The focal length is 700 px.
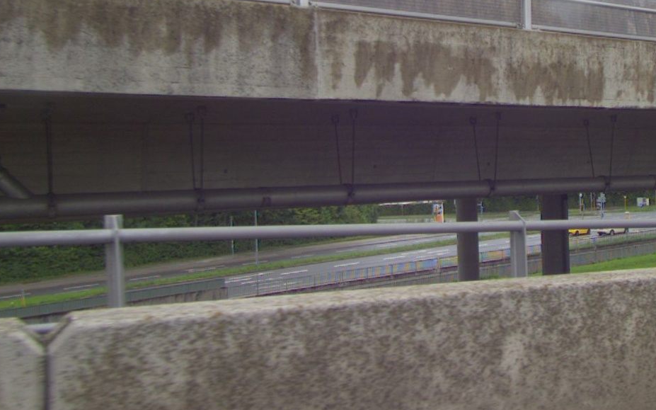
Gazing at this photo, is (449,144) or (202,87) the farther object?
(449,144)

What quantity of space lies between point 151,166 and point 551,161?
6.19 metres

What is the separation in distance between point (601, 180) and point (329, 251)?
220 feet

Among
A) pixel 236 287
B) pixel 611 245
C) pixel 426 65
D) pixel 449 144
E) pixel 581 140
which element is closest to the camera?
pixel 426 65

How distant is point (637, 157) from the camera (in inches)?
461

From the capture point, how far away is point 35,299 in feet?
164

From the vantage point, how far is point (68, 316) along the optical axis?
50.8 meters

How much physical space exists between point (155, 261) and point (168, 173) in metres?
73.9

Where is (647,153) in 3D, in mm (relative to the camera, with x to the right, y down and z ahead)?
(5690, -876, 11818)

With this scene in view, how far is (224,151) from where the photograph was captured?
28.7ft

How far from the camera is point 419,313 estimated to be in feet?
141

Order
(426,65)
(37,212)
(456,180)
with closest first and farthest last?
(426,65) < (37,212) < (456,180)

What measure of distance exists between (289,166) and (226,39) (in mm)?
4076

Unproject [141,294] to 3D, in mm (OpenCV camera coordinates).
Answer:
(-13373, 6165, 53041)

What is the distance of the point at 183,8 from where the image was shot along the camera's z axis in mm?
5020

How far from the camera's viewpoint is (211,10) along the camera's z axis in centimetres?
510

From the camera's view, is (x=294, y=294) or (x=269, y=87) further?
(x=294, y=294)

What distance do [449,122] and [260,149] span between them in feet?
9.17

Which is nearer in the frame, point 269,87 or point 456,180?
point 269,87

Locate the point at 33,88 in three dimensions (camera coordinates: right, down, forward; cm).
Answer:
(-186, -72, 469)

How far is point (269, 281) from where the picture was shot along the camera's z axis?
57.6 meters

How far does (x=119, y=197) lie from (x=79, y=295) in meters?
47.2

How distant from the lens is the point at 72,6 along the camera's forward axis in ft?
15.5
